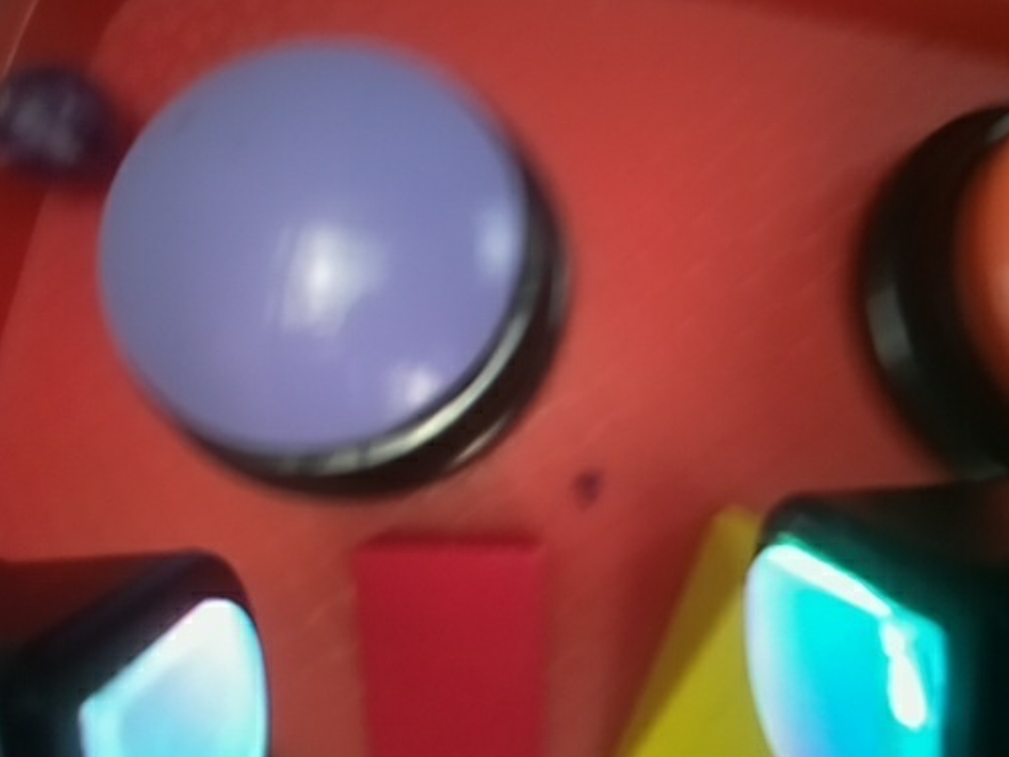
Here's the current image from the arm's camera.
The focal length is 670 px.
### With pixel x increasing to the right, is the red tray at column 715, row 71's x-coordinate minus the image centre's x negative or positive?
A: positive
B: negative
A

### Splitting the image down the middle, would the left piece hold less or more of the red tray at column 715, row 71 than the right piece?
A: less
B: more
A

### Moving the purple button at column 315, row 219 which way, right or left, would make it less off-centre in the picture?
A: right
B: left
A

